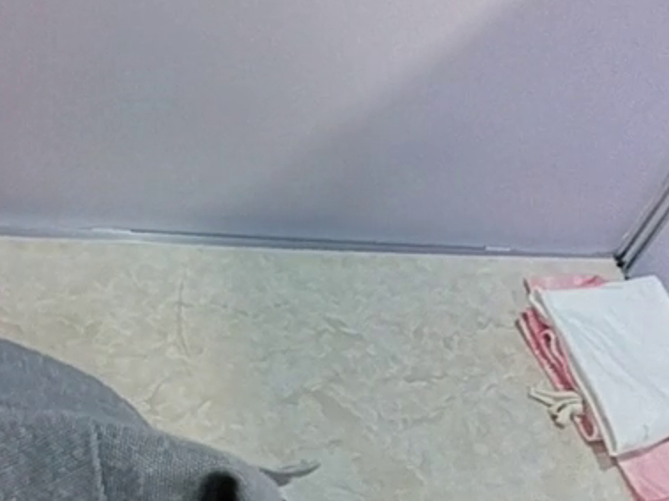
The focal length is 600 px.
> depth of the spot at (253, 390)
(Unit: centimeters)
55 cm
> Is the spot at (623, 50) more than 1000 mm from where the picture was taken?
no
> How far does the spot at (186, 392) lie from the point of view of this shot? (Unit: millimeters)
522 mm
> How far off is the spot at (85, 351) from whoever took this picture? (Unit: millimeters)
516 mm
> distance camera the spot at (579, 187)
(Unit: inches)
32 in
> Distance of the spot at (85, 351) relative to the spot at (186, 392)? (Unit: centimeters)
10 cm
